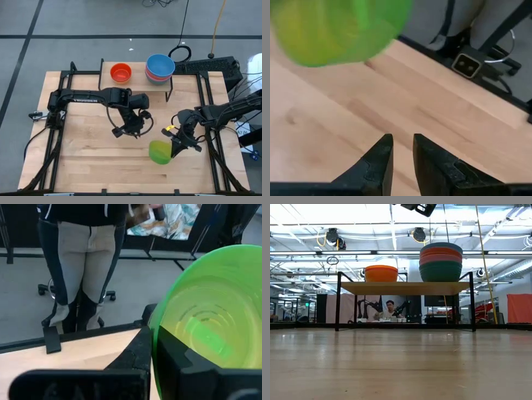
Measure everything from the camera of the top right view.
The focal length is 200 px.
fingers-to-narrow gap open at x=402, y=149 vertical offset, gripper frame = Down by 0.114 meters.
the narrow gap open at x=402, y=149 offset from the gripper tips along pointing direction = 0.187 meters.
